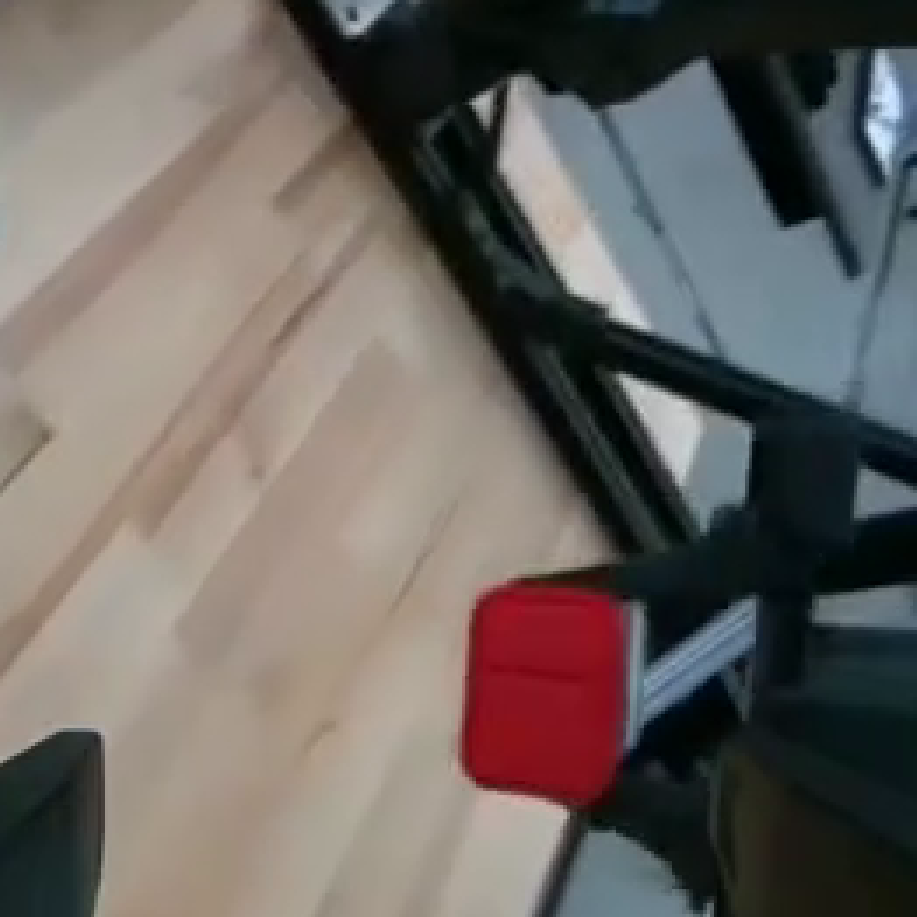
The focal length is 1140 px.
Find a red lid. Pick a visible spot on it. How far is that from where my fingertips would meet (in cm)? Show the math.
Where the fingertips would meet: at (422, 776), depth ≈ 11.0 cm
Red lid: at (554, 635), depth ≈ 35.2 cm
Forward = object depth - fingertip depth = 35.2 - 11.0 = 24.2 cm
Right of the fingertips ≈ 6.3 cm
Down from the fingertips ≈ -0.1 cm
Total distance = sqrt(forward^2 + right^2 + down^2) = sqrt(24.2^2 + 6.3^2 + (-0.1)^2) = 25.0 cm
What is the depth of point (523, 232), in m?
0.67
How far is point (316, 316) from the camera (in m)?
0.55
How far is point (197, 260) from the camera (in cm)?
49.9
